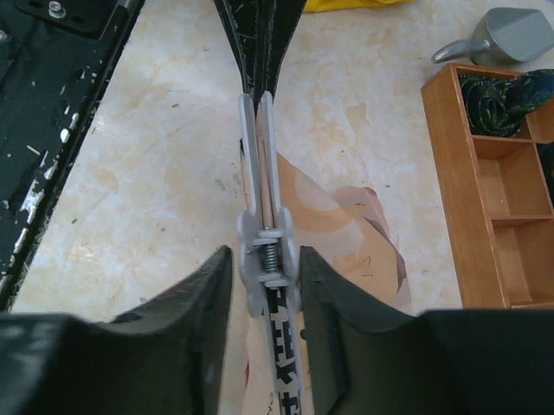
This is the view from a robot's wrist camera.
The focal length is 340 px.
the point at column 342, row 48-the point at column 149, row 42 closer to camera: the point at column 149, row 42
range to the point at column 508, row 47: 41 centimetres
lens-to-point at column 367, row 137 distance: 36 centimetres
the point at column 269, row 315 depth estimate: 15 centimetres
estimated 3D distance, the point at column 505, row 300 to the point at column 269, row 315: 25 centimetres
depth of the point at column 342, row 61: 38 centimetres
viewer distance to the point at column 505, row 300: 30 centimetres
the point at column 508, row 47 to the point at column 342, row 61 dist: 21 centimetres
